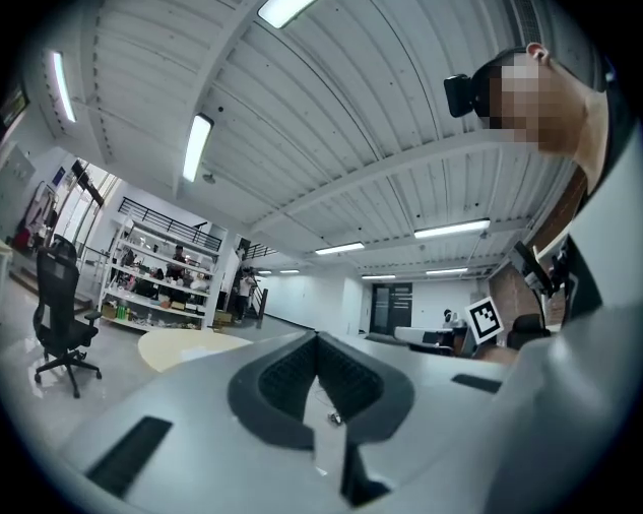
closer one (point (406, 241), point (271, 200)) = point (271, 200)
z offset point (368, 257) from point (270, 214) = 6 ft
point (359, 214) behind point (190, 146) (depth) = 5 ft
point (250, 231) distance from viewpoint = 12 ft
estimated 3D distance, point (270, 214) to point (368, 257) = 10 ft
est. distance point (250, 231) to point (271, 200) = 5 ft
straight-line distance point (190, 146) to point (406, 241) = 13 ft
